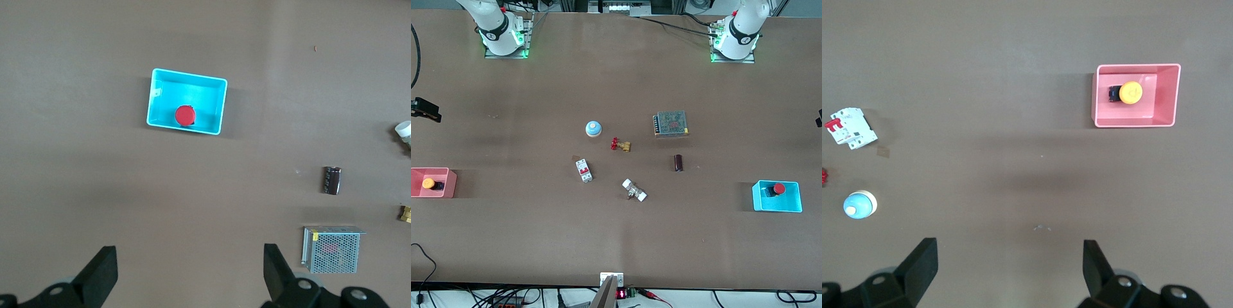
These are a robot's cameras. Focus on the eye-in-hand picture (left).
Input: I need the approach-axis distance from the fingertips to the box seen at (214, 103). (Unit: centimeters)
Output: 39.5 centimeters
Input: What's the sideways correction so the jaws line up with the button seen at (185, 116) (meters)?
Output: 0.032 meters to the left
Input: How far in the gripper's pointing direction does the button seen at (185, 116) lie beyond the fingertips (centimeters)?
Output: 31.4 centimeters
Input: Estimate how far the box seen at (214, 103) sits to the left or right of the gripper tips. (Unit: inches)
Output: 1.0 inches to the right
